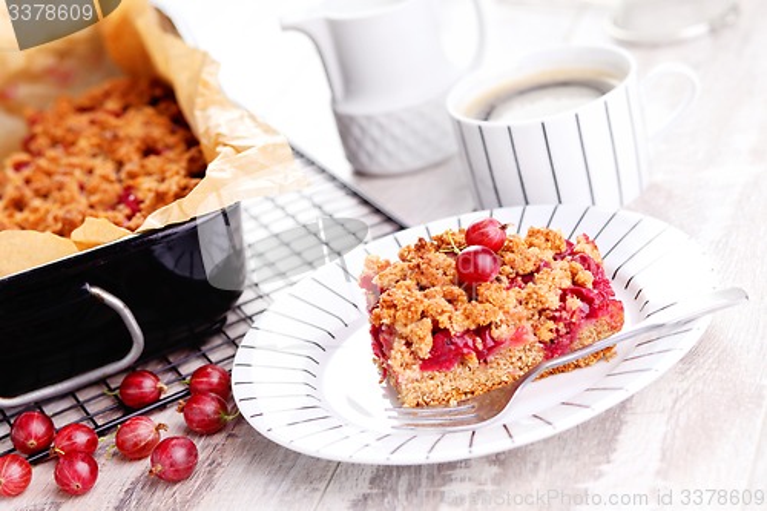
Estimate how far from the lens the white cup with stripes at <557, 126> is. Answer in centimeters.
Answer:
I'd say 71.1 centimeters.
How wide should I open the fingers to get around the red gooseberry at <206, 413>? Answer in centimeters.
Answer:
My estimate is 1.6 centimeters.
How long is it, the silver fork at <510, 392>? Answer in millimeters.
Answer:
Maybe 137 millimeters.
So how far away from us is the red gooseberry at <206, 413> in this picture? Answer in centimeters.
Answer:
The camera is 64.3 centimeters from the red gooseberry at <206, 413>.
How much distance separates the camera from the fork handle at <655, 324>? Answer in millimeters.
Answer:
Estimated at 599 millimeters.
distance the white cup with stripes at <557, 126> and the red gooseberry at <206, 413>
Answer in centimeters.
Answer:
It comes to 19.8 centimeters.
